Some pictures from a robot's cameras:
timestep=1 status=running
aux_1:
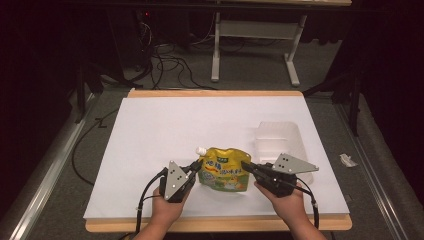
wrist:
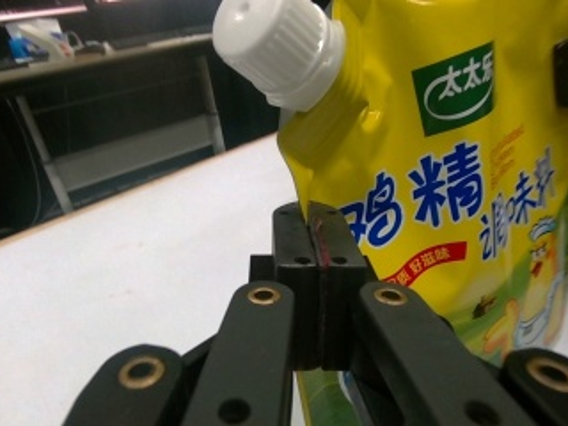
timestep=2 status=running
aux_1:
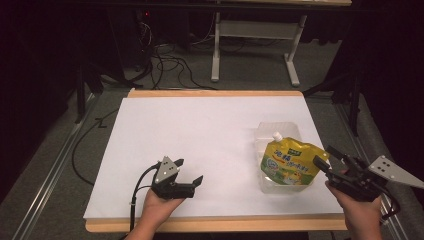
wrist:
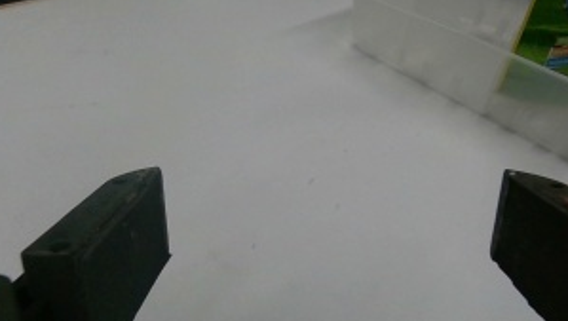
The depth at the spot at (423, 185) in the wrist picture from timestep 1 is 0.109 meters.
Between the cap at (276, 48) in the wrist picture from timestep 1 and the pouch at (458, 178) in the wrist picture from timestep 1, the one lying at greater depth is the pouch.
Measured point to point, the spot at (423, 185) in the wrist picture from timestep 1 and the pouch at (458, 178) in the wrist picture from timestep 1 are 0.011 meters apart.
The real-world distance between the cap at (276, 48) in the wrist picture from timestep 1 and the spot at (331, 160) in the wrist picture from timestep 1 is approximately 0.033 meters.
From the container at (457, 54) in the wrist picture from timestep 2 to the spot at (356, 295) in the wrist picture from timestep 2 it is 0.187 meters.
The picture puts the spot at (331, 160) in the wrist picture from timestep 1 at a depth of 0.102 meters.
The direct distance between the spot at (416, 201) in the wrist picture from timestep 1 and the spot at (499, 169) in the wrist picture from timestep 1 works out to 0.037 meters.
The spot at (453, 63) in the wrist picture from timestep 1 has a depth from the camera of 0.115 meters.
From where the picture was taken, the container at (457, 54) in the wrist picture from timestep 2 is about 0.282 meters away.
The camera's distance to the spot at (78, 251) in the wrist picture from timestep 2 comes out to 0.062 meters.
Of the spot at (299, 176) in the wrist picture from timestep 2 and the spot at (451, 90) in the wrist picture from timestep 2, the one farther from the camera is the spot at (451, 90) in the wrist picture from timestep 2.
